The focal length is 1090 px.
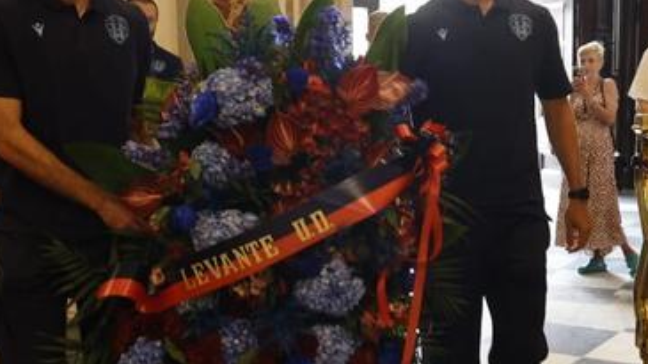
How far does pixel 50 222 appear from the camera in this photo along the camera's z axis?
2685 mm

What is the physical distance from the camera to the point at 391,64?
2.59 m

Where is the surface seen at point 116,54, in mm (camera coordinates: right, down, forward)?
(-514, -317, 2779)

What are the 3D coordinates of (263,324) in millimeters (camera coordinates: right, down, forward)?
(-130, 309, 2364)

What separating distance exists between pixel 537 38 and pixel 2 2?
128 centimetres

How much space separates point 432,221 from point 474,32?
1.65ft

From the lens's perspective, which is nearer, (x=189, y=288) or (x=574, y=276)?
(x=189, y=288)

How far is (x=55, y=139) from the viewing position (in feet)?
8.85

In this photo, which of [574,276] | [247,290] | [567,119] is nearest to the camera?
[247,290]

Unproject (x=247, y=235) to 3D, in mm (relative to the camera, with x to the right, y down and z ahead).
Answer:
(-160, 113, 2315)

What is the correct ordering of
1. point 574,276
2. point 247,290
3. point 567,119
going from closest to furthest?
point 247,290 < point 567,119 < point 574,276

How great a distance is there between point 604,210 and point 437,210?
3.92m

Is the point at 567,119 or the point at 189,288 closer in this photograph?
the point at 189,288

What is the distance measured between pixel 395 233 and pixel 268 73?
0.45 metres

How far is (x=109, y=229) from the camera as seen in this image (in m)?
2.63

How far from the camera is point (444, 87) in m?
2.61

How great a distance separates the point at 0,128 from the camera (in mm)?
2609

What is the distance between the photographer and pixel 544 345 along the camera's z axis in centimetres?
266

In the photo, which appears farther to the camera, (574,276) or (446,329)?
(574,276)

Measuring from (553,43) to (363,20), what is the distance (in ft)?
15.0

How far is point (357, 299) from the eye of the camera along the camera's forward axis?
234 cm

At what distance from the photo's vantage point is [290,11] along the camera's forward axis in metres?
6.81

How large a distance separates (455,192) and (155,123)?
29.0 inches
